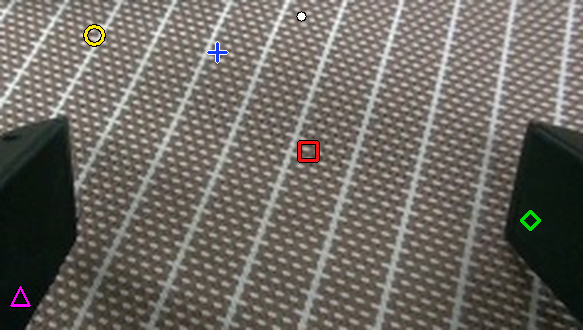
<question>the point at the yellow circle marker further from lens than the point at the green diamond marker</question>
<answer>yes</answer>
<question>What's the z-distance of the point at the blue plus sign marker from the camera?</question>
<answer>4.7 in</answer>
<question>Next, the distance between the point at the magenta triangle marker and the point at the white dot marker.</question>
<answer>3.4 in</answer>
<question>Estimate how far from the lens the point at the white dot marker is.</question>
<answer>5.0 in</answer>
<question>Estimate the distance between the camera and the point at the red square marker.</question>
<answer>4.4 in</answer>
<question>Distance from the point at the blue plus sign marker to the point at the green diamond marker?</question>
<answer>2.8 in</answer>
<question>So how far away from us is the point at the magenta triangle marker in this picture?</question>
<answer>2.8 in</answer>
